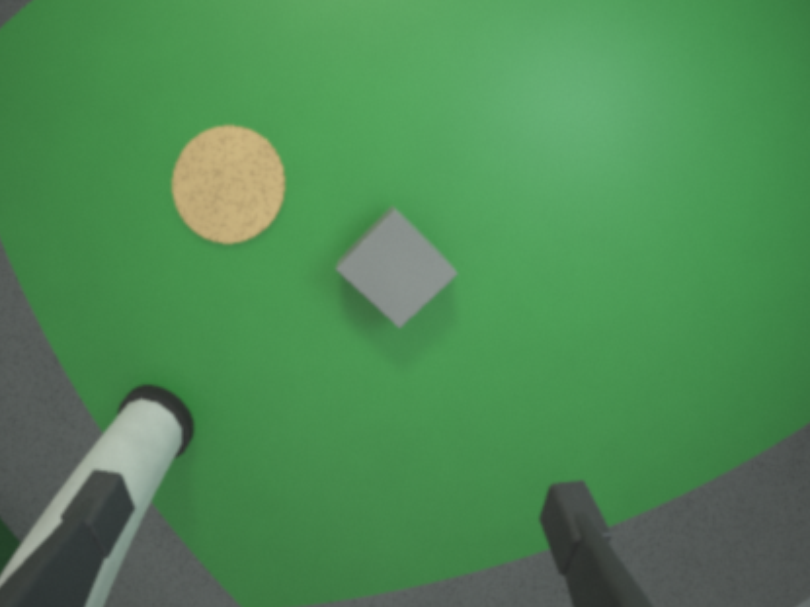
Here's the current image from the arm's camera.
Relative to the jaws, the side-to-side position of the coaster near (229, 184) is 0.117 m left.
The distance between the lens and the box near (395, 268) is 0.363 m.
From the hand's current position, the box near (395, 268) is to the right.
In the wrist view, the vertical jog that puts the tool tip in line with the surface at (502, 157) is 0.070 m up.
